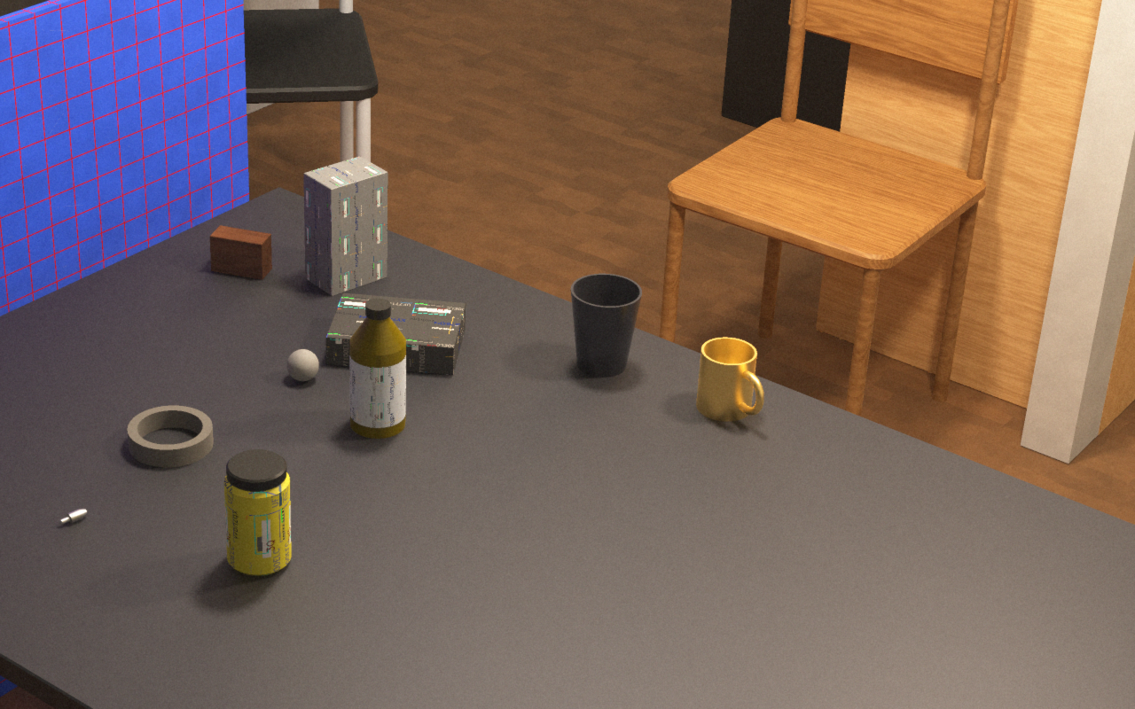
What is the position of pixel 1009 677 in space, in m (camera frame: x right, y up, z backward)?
(0.456, -0.334, -2.167)

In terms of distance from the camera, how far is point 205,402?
2558mm

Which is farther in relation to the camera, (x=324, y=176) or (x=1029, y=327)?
(x=1029, y=327)

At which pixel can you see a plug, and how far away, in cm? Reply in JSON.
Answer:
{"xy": [74, 516], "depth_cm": 232.0}

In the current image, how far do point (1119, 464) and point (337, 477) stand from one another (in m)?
1.847

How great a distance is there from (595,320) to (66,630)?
2.559 ft

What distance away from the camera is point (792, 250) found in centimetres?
445.9

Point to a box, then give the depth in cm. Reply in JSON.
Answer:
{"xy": [346, 225], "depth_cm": 277.2}

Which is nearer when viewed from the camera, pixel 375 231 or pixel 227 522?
pixel 227 522

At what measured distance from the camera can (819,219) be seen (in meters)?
3.543

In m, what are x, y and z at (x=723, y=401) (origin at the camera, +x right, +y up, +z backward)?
(0.190, -0.057, -2.564)

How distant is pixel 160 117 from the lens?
2945 mm

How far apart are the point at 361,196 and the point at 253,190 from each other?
1.872m

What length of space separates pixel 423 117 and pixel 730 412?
2540 millimetres

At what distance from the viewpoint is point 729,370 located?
8.339ft

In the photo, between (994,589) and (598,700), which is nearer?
(598,700)

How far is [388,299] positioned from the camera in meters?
2.724

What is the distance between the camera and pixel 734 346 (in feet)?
8.525

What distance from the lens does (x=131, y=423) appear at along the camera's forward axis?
97.06 inches
